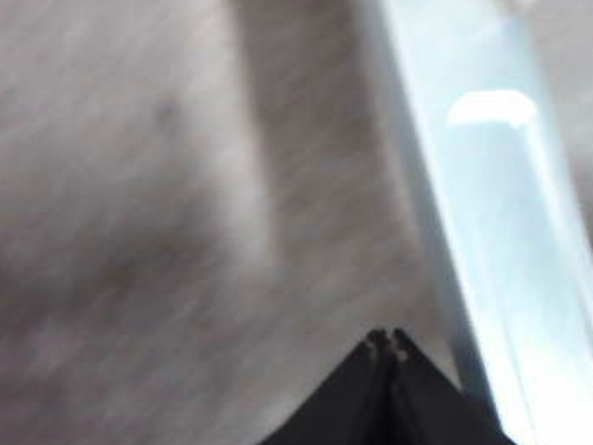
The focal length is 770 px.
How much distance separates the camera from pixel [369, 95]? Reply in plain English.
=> From the lens, pixel [369, 95] is about 18.4 centimetres away.
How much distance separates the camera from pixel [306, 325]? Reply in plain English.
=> From the lens, pixel [306, 325] is about 16.4 centimetres away.
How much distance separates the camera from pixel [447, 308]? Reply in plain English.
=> From the lens, pixel [447, 308] is about 12.8 centimetres away.
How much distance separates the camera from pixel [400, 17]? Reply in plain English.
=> From the lens, pixel [400, 17] is about 12.6 centimetres away.
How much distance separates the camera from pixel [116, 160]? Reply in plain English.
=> From the lens, pixel [116, 160] is about 14.7 centimetres away.
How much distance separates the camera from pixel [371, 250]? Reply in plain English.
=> From the lens, pixel [371, 250] is about 17.7 centimetres away.
